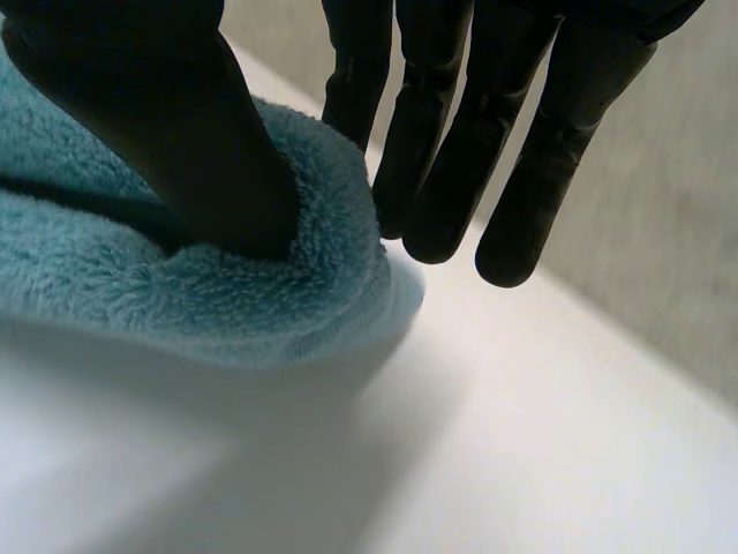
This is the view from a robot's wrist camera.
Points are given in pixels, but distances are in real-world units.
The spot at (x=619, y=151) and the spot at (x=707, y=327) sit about 23 cm from each other.
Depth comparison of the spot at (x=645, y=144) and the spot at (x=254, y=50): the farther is the spot at (x=254, y=50).
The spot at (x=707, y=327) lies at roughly 52 cm from the camera.
